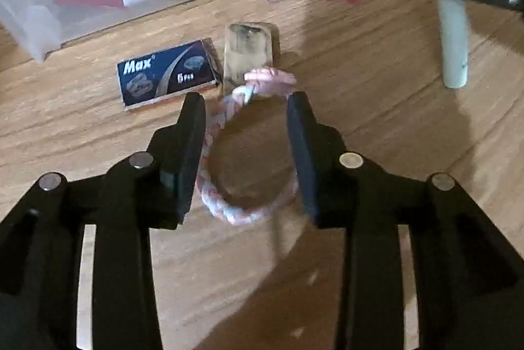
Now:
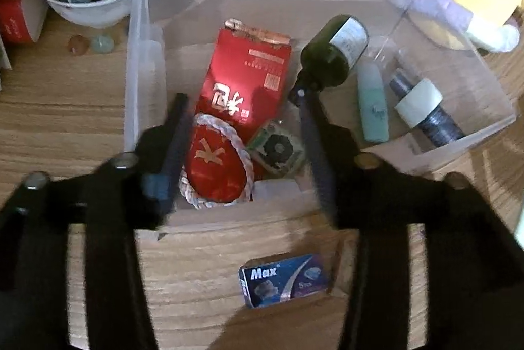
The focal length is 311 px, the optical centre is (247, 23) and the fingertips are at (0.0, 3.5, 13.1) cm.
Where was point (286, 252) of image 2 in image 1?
[162, 47]
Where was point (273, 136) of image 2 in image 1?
out of view
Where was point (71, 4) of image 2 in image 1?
out of view
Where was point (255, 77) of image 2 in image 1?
out of view
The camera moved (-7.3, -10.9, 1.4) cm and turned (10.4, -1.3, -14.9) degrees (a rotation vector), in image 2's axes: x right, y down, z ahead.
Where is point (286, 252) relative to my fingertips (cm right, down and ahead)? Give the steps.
Match in image 1: (162, 47)
Lens distortion: too large to triangulate
Depth ≈ 15.1 cm
Right of the camera ≈ 2.4 cm
Down from the camera ≈ 14.0 cm
From the fingertips = (right, down, depth) − fingertips = (2.4, 14.0, 15.1) − (0.0, 3.5, 13.1) = (2.4, 10.5, 2.0) cm
If I closed now, would that point be between the fingertips? no
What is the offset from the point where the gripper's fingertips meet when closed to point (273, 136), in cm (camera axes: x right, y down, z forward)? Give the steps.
Match in image 1: out of view, so can't triangulate
Depth ≈ 18.8 cm
Right of the camera ≈ 1.7 cm
Down from the camera ≈ 7.2 cm
From the fingertips = (right, down, depth) − fingertips = (1.7, 7.2, 18.8) − (0.0, 3.5, 13.1) = (1.7, 3.7, 5.7) cm
If I closed now, would that point be between the fingertips? no
